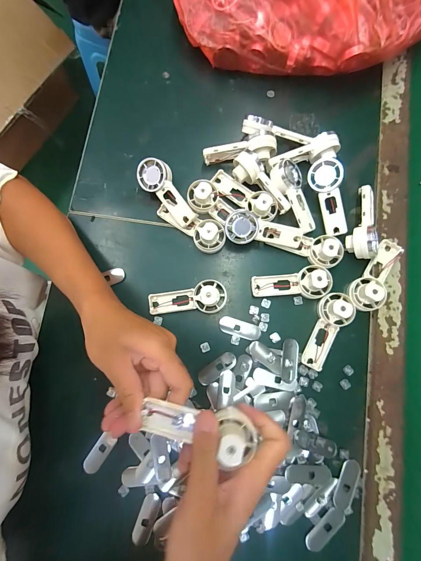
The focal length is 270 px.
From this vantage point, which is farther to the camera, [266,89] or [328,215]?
[266,89]

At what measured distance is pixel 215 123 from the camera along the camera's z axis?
15.19 inches

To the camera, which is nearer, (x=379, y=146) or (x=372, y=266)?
(x=372, y=266)

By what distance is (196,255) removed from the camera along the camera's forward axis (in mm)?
352

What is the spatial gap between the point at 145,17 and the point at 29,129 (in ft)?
2.280

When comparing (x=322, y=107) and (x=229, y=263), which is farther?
(x=322, y=107)

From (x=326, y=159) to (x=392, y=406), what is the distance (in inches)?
11.95

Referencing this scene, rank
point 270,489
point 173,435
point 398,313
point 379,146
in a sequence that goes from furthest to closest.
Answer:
point 379,146
point 398,313
point 270,489
point 173,435

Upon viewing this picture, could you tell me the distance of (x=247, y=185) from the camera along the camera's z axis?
1.174 ft

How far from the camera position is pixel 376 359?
32.4cm

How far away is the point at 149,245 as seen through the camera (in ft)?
1.169

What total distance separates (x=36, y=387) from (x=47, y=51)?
102.0 cm

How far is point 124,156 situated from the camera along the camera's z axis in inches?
14.74

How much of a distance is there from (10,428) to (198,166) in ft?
1.171

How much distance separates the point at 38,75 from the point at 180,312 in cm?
100.0

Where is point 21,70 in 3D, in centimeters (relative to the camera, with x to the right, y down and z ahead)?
(-58.3, -65.0, 84.5)

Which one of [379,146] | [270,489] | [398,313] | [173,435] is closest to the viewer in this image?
[173,435]

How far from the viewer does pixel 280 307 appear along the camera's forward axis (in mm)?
336

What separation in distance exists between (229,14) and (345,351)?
1.441 ft

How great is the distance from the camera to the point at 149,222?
361 millimetres

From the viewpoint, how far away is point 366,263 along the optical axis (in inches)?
13.24

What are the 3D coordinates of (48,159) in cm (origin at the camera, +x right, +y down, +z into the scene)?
(-62.4, -46.7, 105.6)

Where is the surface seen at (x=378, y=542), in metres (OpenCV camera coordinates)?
(0.178, 0.277, 0.289)
